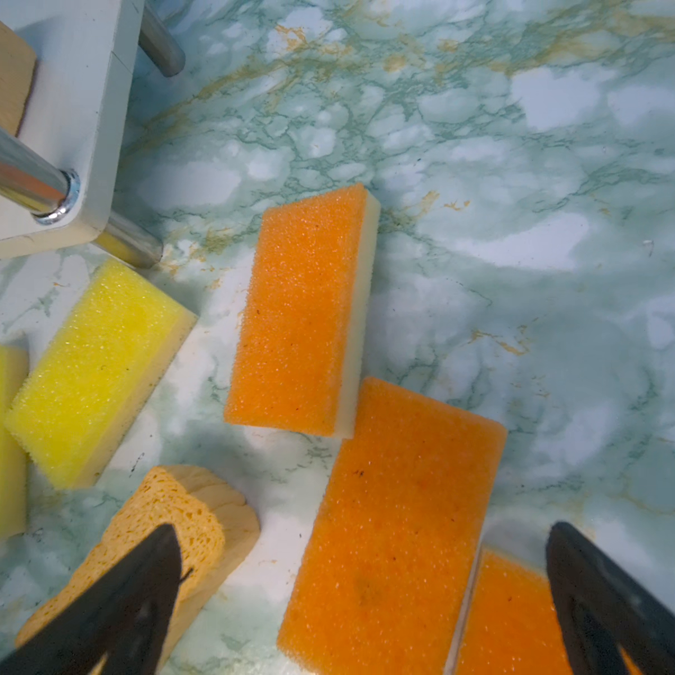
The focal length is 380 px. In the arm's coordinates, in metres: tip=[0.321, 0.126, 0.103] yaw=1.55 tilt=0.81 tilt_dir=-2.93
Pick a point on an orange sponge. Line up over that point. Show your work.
Orange sponge: at (394, 467)
Going straight down, the gripper lands at: (397, 507)
Gap right in the image ~ 0.000 m
Gap up in the image ~ 0.015 m
Image right, in the arm's axes = (cos(yaw), sin(yaw)) = (cos(1.55), sin(1.55)) = (0.021, 1.000)
Image up, in the arm's axes = (-sin(yaw), cos(yaw)) = (-1.000, 0.021)
Move = gap right * image right + gap up * image up = 0.000 * (0.021, 1.000) + 0.015 * (-1.000, 0.021) = (-0.015, 0.000) m
Target = tip + move = (0.321, 0.126) + (-0.015, 0.000) = (0.306, 0.126) m
Distance to move = sqrt((-0.015)**2 + 0.000**2) = 0.015 m
Already lined up (within 0.02 m)? 0.015 < 0.02, so yes
